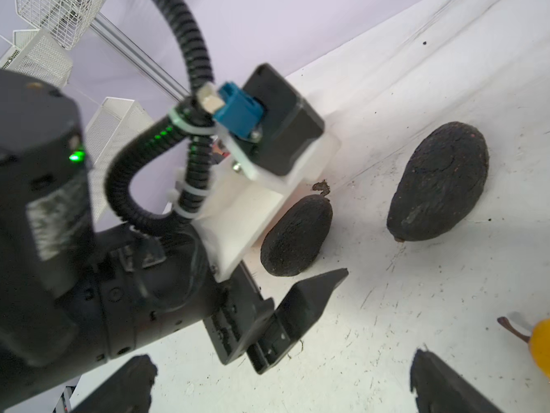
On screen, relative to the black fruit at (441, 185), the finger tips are lower.
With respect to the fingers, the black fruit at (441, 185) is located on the right.
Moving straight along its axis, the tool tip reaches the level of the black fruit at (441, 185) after 11.9 cm.
